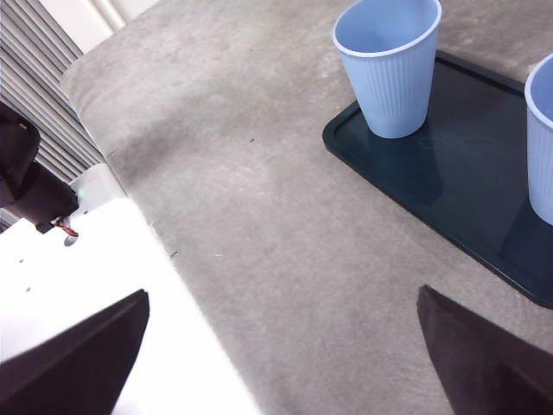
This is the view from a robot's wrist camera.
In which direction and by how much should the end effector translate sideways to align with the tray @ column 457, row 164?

0.151 m right

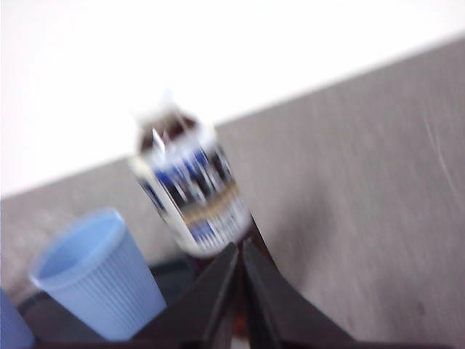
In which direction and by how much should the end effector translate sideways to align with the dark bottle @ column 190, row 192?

0.031 m left

